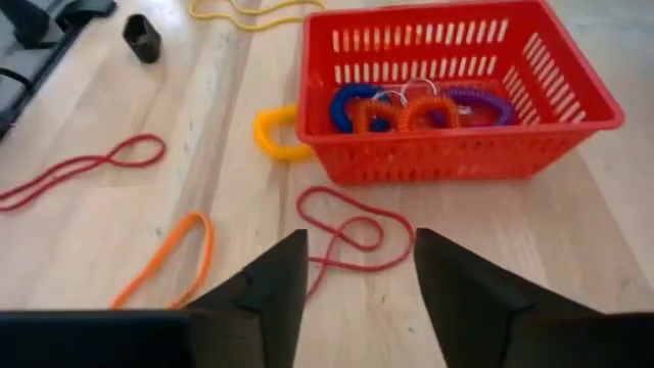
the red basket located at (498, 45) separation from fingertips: 198 millimeters
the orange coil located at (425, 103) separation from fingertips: 132 millimeters
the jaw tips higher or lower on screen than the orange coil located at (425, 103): lower
